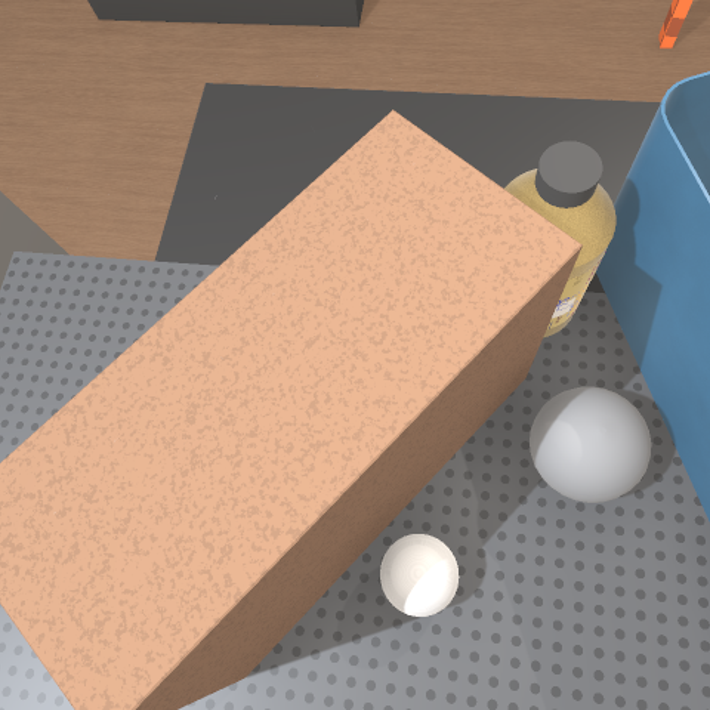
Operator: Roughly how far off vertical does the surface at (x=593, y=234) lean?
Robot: approx. 34°
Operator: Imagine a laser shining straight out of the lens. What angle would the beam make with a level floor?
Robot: approx. 69°
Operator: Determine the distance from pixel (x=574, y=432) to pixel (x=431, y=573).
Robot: approx. 10.9 centimeters
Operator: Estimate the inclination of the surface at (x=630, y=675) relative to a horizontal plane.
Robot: approx. 0°
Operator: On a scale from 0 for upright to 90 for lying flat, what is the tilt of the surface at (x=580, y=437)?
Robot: approx. 69°
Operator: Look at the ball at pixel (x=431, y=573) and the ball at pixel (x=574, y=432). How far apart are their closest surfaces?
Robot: approx. 6.8 centimeters
